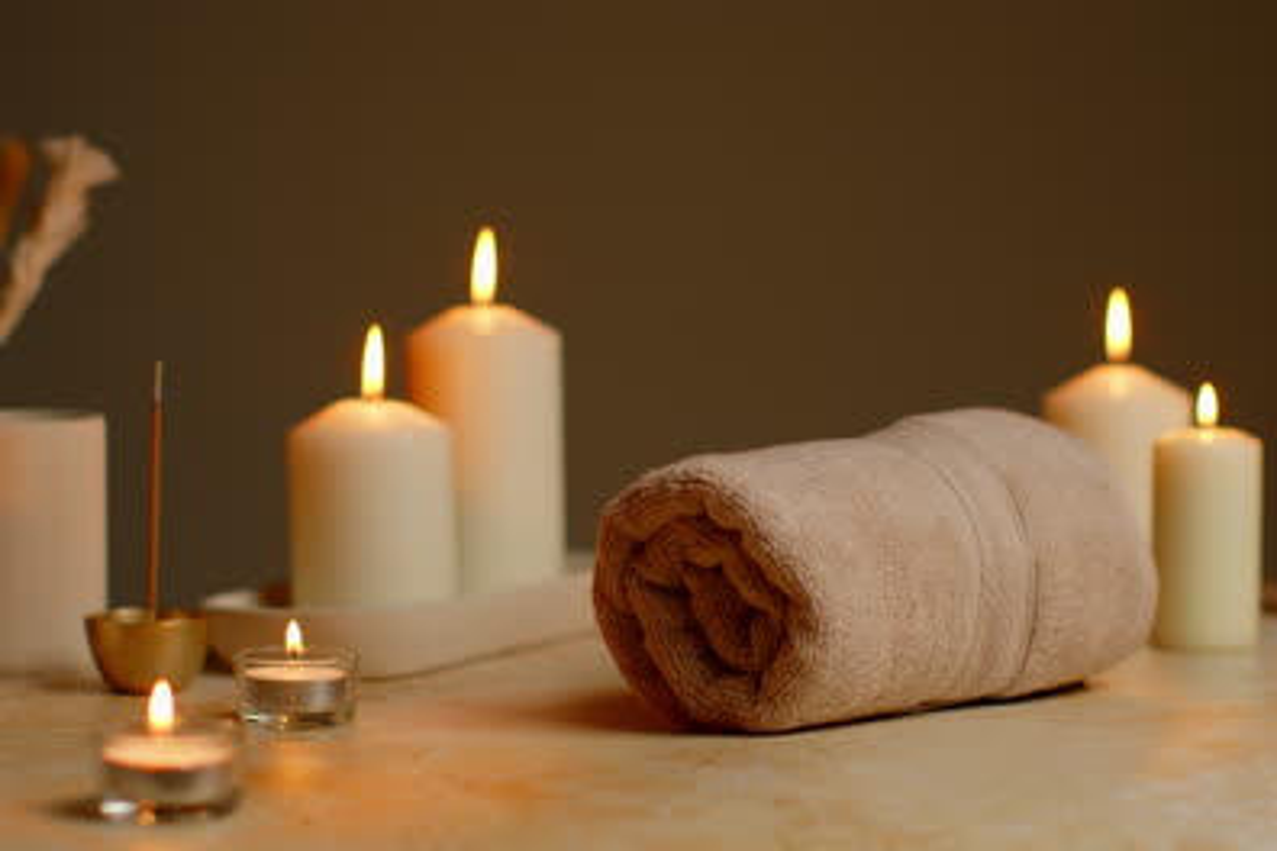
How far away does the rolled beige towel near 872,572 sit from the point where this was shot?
150.9cm.
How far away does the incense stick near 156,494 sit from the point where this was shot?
161.5cm.
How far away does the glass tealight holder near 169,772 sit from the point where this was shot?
135.5cm.
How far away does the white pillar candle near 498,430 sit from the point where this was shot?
176.2cm.
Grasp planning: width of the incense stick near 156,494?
0.4cm.
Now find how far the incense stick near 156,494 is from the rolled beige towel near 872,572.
32.3cm.
